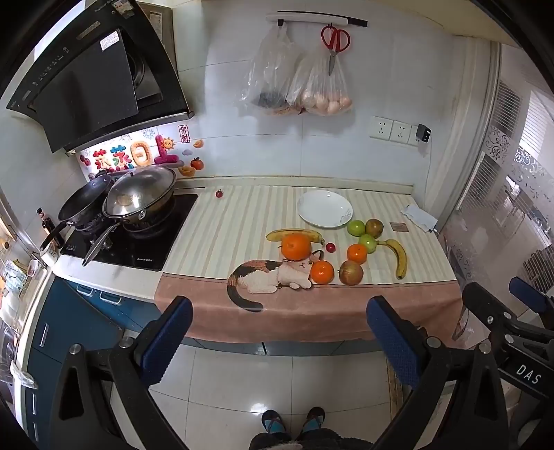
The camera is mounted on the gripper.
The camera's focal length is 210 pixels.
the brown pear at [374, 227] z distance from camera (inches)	26
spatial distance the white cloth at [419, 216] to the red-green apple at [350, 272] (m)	0.48
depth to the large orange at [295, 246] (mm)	588
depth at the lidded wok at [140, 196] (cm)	60
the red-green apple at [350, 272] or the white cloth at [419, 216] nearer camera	red-green apple
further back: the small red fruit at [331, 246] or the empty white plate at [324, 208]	empty white plate
